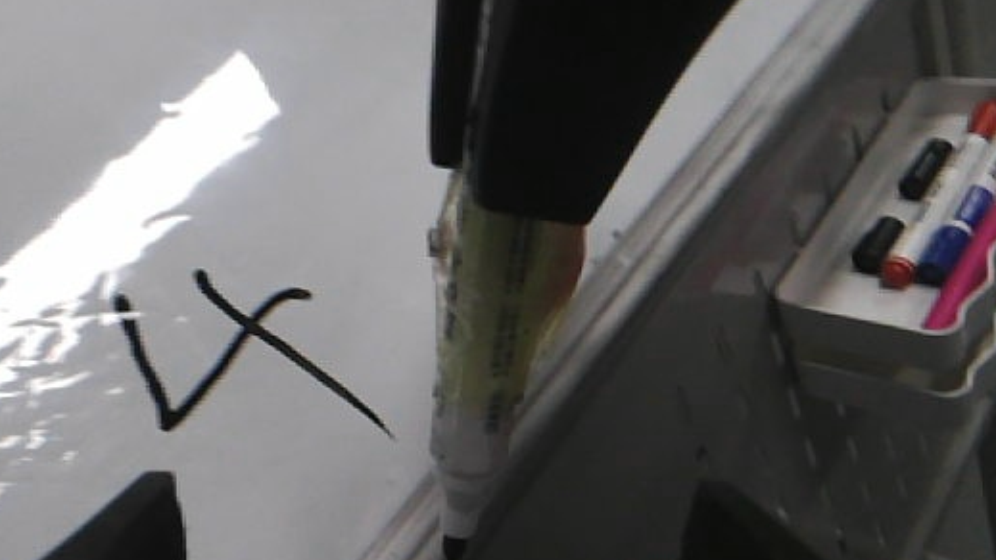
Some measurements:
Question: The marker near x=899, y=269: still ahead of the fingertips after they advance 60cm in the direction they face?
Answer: Nope.

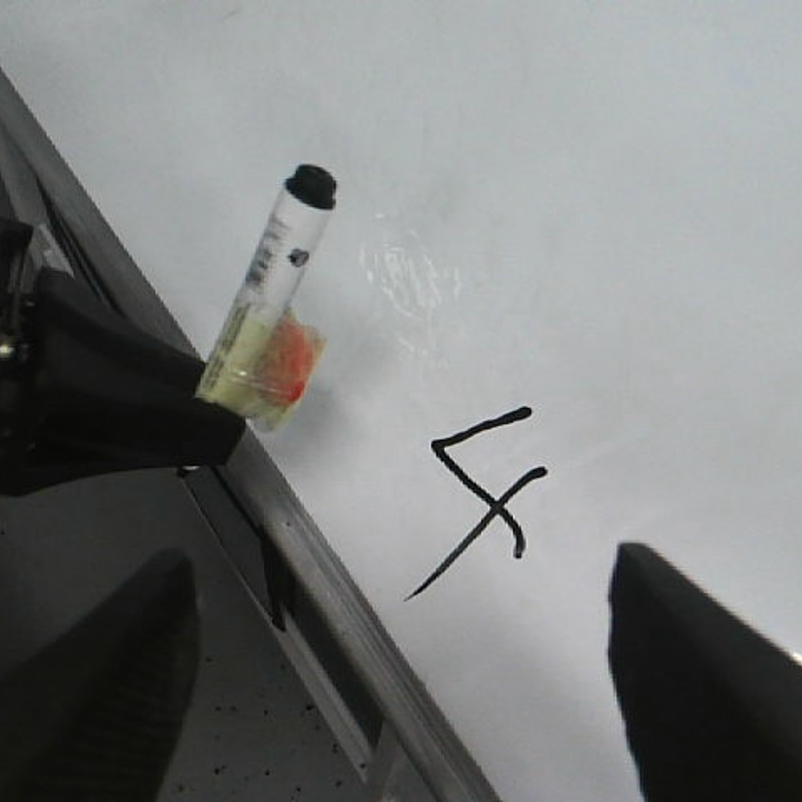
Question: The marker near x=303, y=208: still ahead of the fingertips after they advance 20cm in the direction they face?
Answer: Nope.

